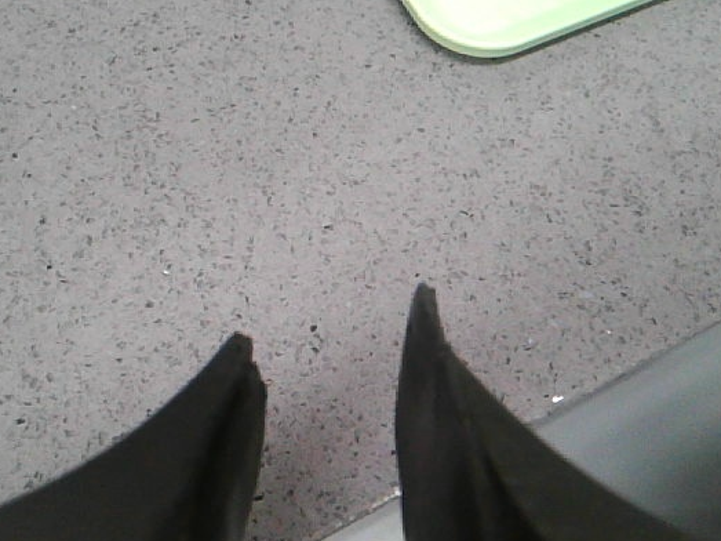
3D dist the surface at column 389, row 206 to the surface at column 133, row 469: 20cm
viewer distance to the surface at column 575, row 282: 26cm
sensor-to-surface at column 389, row 206 distance: 27cm
distance camera to the surface at column 195, row 221: 26cm
nearer of the surface at column 133, row 469 and the surface at column 152, row 369: The surface at column 133, row 469
